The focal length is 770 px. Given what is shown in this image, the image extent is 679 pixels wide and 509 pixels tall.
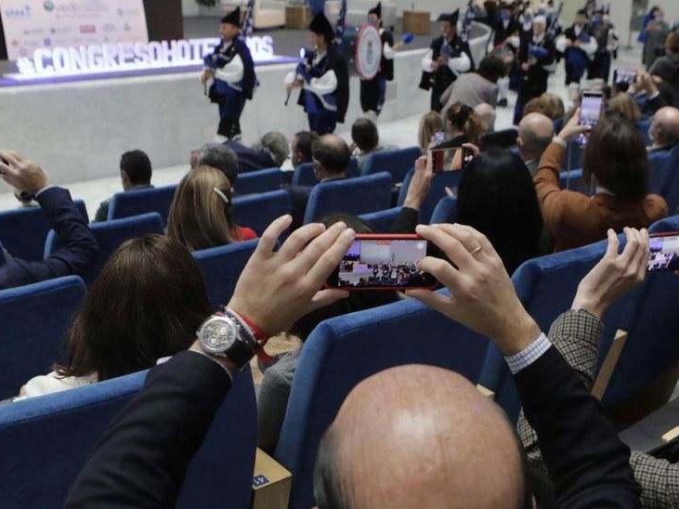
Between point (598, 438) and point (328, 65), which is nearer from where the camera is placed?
point (598, 438)

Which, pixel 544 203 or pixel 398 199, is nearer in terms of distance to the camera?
pixel 544 203

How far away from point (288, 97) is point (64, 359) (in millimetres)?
5838

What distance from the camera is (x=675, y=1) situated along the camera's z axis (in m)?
18.8

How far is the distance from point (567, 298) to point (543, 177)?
0.95m

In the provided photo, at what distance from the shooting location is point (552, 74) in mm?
13761

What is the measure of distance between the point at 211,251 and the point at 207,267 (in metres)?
0.05

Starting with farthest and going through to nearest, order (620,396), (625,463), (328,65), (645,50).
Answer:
(645,50), (328,65), (620,396), (625,463)

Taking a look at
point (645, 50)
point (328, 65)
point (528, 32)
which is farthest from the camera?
point (645, 50)

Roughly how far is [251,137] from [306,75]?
94 cm

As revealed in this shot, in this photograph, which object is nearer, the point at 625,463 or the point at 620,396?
the point at 625,463

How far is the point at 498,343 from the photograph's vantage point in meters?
0.88

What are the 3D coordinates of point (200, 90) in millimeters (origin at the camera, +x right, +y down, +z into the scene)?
(-1269, -1507, 7200)

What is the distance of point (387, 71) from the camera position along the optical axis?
8.31 metres

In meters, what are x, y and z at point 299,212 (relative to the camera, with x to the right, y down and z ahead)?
(-0.19, -0.21, 3.77)

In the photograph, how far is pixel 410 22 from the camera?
15.7m

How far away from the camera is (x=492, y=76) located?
7.27 meters

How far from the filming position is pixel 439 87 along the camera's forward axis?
897 cm

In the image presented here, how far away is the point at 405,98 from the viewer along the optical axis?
9.67m

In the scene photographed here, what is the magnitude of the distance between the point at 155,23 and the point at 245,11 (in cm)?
255

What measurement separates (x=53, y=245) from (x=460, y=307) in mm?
2331

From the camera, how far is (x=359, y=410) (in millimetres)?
653

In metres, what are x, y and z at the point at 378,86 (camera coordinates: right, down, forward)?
(0.42, -1.80, 8.23)
